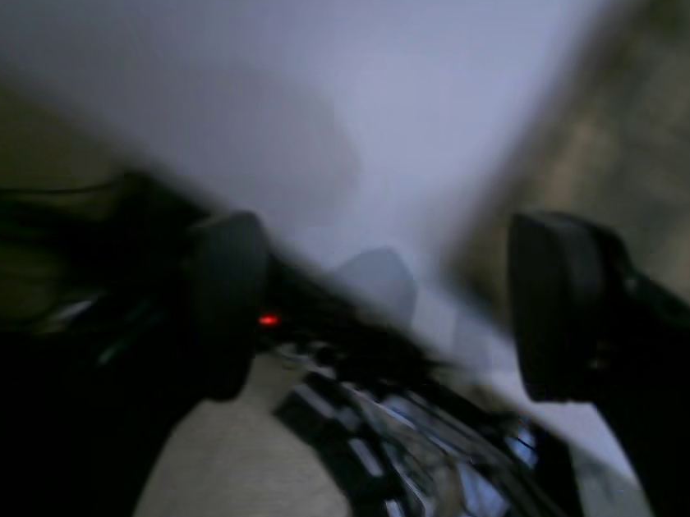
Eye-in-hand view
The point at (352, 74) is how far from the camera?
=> The distance between the camera and the point at (352, 74) comes out to 16 centimeters.
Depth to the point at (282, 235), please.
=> From the viewpoint of this photo, the point at (282, 235) is 16 centimeters away.
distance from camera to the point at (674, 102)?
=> The camera is separated from the point at (674, 102) by 16 centimeters.
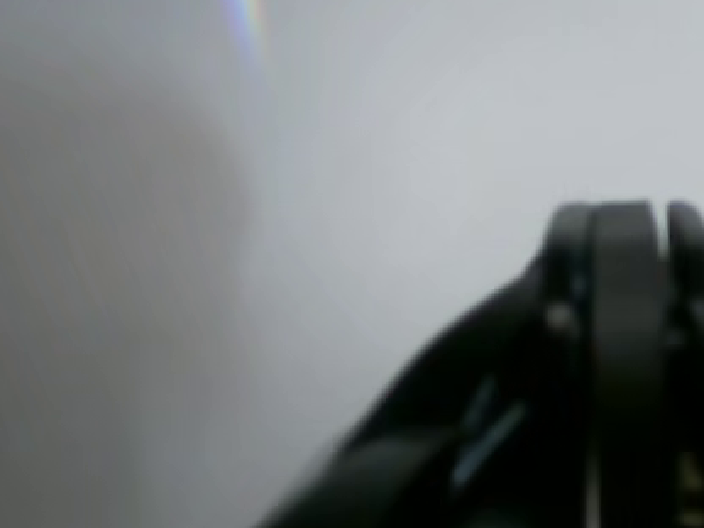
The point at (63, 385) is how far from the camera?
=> The distance between the camera and the point at (63, 385) comes out to 20 centimeters.
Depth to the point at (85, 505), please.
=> From the viewpoint of this photo, the point at (85, 505) is 19 centimeters away.
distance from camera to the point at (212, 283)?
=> The camera is separated from the point at (212, 283) by 20 centimeters.
